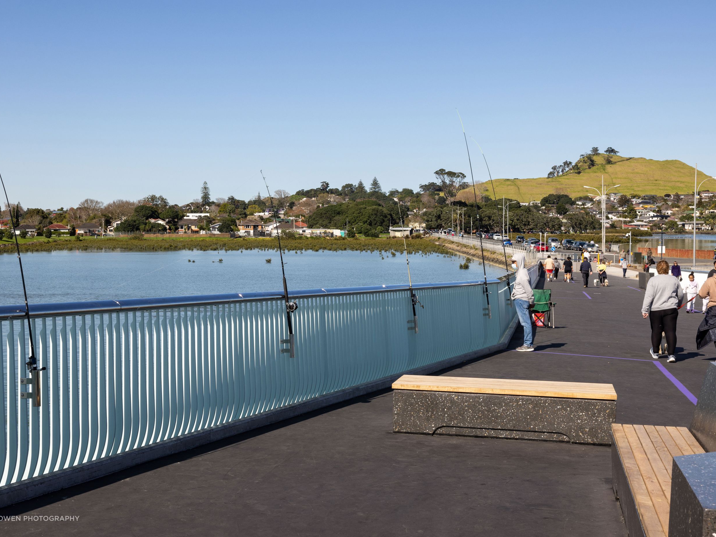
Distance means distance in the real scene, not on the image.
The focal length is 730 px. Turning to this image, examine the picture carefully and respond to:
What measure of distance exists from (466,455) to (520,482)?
0.86 metres

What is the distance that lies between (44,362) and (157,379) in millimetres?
1181

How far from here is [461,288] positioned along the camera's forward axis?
12.4 meters

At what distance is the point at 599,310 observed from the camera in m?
24.4

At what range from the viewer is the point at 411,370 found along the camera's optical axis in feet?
34.3

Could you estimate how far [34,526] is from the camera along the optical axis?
4.69m

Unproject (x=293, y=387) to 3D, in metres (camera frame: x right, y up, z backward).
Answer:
(-0.71, -1.31, -8.09)

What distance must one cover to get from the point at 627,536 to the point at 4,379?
4.25 m

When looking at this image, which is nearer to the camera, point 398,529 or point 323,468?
point 398,529

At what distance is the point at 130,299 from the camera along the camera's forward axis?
593 centimetres

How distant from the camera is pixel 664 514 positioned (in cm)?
360

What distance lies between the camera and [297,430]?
741cm

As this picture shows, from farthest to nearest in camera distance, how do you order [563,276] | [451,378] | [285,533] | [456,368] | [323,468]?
1. [563,276]
2. [456,368]
3. [451,378]
4. [323,468]
5. [285,533]

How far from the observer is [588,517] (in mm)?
4939

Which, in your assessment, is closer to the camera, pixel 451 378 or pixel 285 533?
pixel 285 533

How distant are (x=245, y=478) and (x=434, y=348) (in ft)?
19.2

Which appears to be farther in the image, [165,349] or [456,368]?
[456,368]

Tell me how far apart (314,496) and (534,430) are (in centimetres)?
263

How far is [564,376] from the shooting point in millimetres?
10878

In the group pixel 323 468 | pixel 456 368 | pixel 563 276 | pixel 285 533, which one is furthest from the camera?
pixel 563 276

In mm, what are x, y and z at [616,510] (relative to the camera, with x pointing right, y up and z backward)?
(1767, -1657, -5070)

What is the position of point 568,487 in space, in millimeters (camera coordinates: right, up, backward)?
(1593, -1662, -5613)

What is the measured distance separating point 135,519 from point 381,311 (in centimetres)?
534
